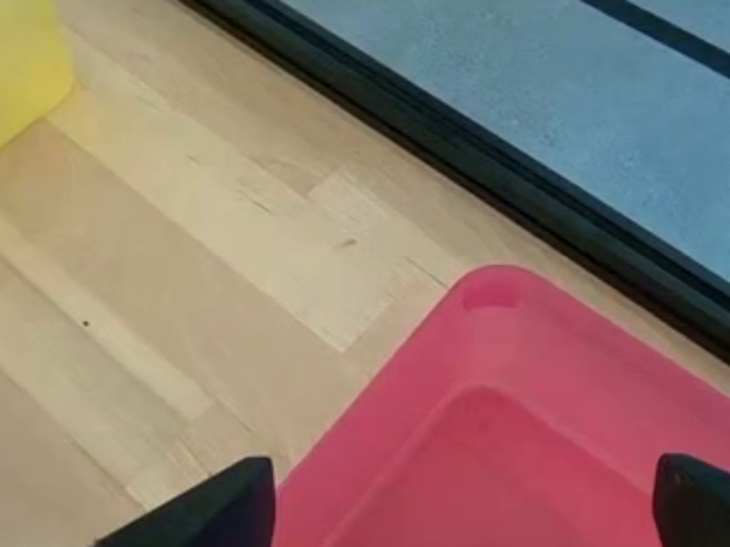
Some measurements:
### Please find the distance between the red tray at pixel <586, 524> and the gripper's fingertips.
The fingertips are 165 millimetres from the red tray at pixel <586, 524>.

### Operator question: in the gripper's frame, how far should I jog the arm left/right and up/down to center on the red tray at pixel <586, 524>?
To center the red tray at pixel <586, 524> on the tool axis, the gripper moves 54 millimetres to the right and 89 millimetres down.

